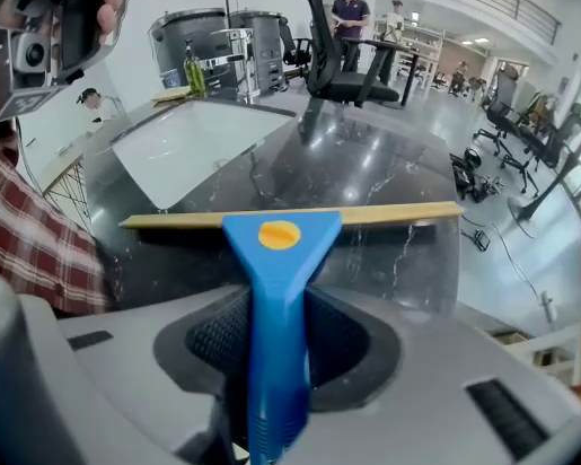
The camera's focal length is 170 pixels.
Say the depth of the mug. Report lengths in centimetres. not found
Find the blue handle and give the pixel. 279,260
